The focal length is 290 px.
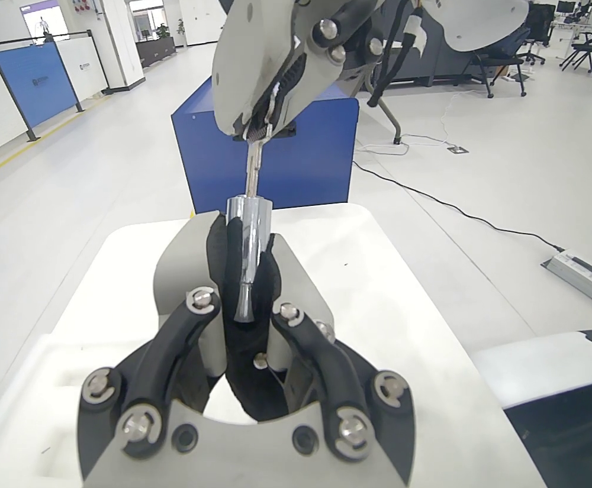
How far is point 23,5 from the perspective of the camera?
357.9cm

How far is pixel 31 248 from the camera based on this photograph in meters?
1.445

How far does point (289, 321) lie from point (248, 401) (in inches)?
1.89

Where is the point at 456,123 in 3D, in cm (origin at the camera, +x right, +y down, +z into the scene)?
(151.8, -115.0, 288.4)

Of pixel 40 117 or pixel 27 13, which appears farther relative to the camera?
pixel 27 13

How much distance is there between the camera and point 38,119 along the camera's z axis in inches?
125.54

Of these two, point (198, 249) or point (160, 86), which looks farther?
point (160, 86)

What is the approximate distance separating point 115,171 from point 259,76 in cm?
272.0

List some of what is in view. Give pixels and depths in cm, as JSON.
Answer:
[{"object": "blue cabinet", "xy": [322, 159], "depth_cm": 67.0}]

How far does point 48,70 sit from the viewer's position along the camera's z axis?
10.966 feet

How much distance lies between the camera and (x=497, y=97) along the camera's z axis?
355.6 cm

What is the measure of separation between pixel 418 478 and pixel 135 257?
0.546m

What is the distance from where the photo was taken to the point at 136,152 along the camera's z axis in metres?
2.542

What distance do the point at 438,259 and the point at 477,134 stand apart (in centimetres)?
183.9

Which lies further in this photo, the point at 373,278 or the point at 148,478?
the point at 373,278

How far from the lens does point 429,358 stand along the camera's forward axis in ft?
1.270

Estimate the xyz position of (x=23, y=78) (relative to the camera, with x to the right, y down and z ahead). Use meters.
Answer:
(-3.456, -2.151, 2.913)

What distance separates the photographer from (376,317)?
17.16 inches
